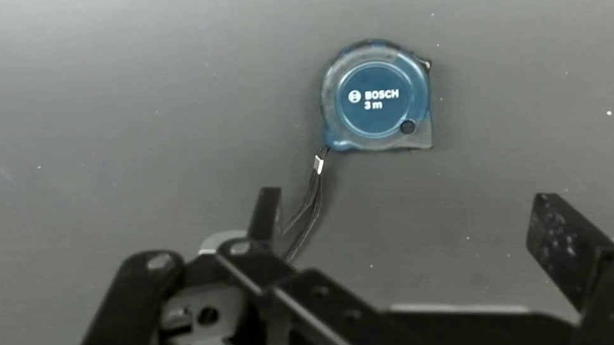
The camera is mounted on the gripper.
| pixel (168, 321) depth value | 10 cm |
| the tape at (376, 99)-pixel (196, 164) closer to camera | the tape at (376, 99) |
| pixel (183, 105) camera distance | 29 cm |
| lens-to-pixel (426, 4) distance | 26 cm |
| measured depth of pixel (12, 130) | 31 cm |
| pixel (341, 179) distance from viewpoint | 30 cm |
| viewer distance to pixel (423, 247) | 30 cm |
